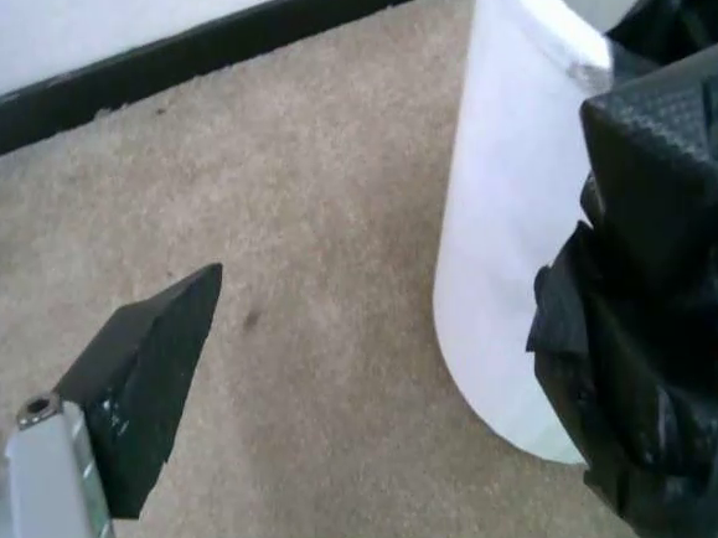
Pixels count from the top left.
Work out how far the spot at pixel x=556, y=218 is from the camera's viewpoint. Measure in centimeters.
19.0

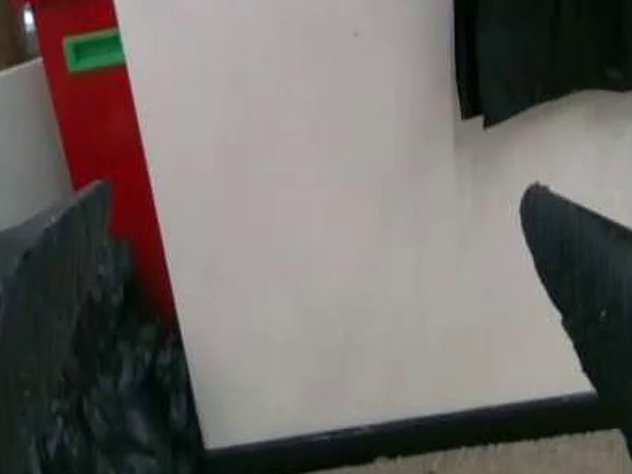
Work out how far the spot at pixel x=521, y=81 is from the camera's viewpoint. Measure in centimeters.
59.9

